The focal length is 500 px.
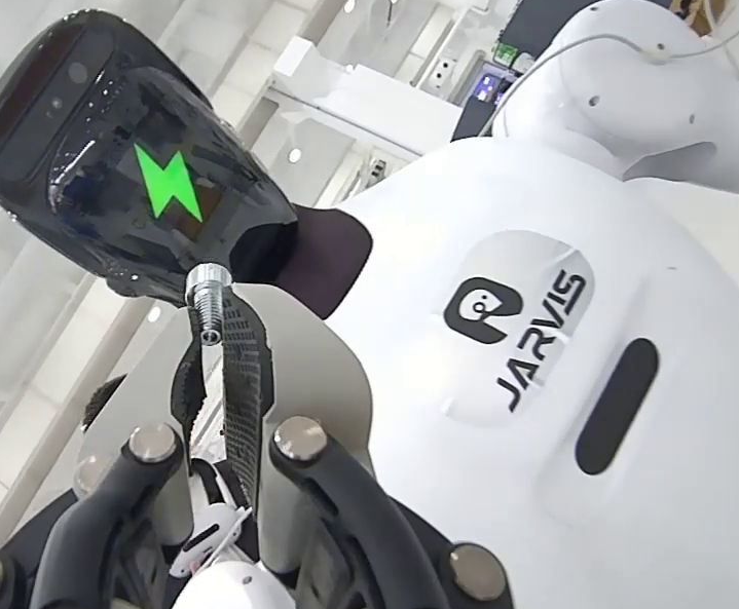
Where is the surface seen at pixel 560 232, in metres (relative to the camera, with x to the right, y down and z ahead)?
(0.090, -0.035, 0.264)

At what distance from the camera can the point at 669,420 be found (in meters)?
0.258

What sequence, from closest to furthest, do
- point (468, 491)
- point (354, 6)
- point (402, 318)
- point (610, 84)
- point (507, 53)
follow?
1. point (468, 491)
2. point (402, 318)
3. point (610, 84)
4. point (507, 53)
5. point (354, 6)

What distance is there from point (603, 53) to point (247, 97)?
5.046 metres

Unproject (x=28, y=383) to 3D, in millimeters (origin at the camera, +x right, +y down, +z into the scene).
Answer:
(-3310, 767, 4202)

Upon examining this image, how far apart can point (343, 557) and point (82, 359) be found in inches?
196.81

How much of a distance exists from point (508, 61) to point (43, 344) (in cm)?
483.8

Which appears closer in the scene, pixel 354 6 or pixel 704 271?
pixel 704 271

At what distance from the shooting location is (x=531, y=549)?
0.792 ft

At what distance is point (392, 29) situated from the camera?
258.69 inches

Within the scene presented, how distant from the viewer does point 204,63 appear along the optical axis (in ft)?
15.908

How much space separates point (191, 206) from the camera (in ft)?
1.055

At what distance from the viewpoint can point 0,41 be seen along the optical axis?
10.360 ft

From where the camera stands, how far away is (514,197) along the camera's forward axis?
28.4 centimetres

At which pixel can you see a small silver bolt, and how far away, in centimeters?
(209, 300), 11.8 centimeters

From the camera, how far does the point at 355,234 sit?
0.331 metres

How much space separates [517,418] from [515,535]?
55 mm

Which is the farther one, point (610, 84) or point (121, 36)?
point (610, 84)
